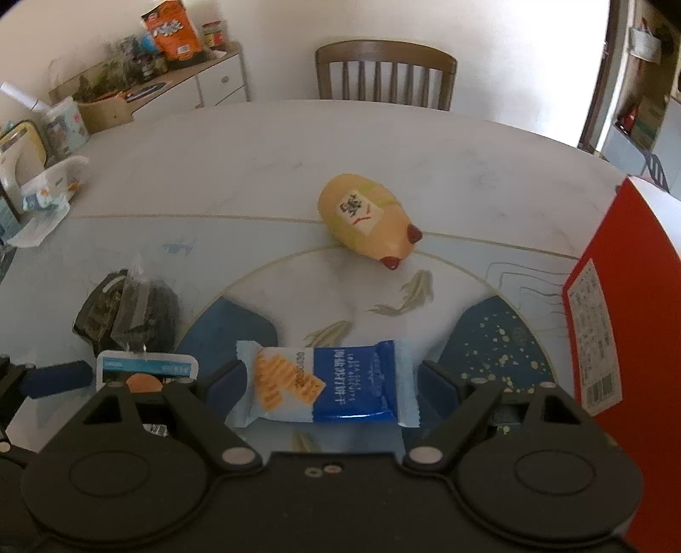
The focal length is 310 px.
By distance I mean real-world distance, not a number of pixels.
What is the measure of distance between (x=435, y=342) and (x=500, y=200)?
0.587ft

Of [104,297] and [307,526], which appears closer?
[307,526]

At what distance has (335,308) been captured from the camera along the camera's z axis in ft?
0.661

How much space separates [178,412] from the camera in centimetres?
7.3

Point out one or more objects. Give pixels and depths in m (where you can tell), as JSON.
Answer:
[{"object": "yellow pig-shaped toy", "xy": [366, 221], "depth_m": 0.190}, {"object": "tall red box", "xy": [617, 340]}]

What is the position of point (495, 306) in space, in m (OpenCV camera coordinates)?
(0.111, 0.012, 0.196)

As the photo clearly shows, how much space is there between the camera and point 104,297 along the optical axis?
0.570 feet

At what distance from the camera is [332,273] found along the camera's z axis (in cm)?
22.0

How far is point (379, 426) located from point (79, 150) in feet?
2.474

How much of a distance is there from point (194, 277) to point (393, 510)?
219mm

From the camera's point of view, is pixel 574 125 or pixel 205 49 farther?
pixel 574 125

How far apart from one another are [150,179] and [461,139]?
1.291ft

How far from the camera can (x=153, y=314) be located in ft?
0.528

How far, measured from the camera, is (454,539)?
0.033m

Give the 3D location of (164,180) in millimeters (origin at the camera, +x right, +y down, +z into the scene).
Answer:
(-198, -129, 320)

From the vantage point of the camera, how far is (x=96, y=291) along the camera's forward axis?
7.05 inches

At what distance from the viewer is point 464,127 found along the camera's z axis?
1.225ft

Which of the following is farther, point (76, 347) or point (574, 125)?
point (574, 125)
